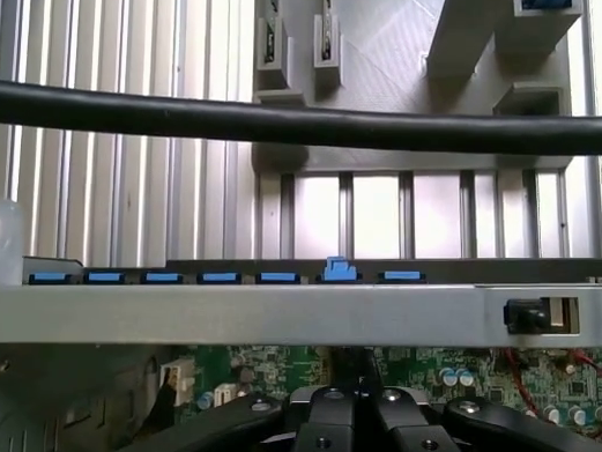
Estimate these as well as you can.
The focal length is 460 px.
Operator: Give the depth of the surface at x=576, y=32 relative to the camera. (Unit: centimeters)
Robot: roughly 29.9 cm
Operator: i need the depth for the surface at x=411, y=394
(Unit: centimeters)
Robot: roughly 11.8 cm
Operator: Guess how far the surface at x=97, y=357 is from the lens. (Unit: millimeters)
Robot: roughly 213 mm
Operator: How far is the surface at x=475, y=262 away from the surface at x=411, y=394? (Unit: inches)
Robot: roughly 6.7 in
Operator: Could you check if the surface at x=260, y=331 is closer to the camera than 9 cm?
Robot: no
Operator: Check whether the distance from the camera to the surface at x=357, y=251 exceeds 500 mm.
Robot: no
